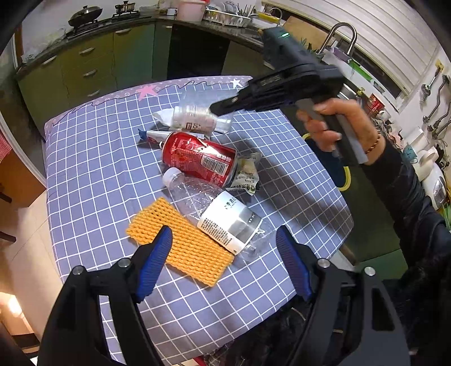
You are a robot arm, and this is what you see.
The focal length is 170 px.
(1) What does the white-labelled plastic bottle at <207, 206> measure across?
Solution: Best guess: 0.061 m.
(2) Is the red can at <210, 162> small enough across to fit a 0.033 m opening?
Solution: no
(3) What depth would a depth sensor at the camera report for the red can at <210, 162>?
Solution: About 0.238 m from the camera.
